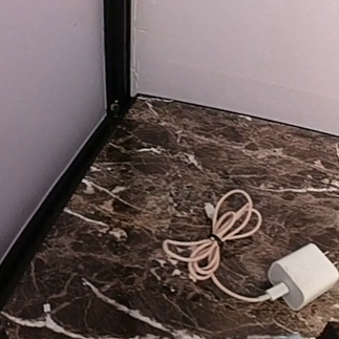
Which object has the greater depth, the white charger located at (309, 275) or the surface at (75, 70)?
Answer:
The surface at (75, 70).
Find the distance between the surface at (14, 105) and the camera.
Answer:
12.0 in.
distance from camera to the surface at (112, 284)?
Answer:
10.9 in.
Need the closer of the surface at (27, 197) and the surface at (315, 58) to the camera.
Answer:
The surface at (27, 197).
For the log: distance between the white charger located at (309, 275) and the surface at (277, 156)?
Answer:
7.3 in.
How far off is the surface at (311, 0) from whoever took this picture?
Answer:
15.2 in.
The surface at (75, 70) is how far from the surface at (311, 0)?
Answer:
11.9 in.
camera to the surface at (277, 156) distance pls
Answer:
16.5 in.
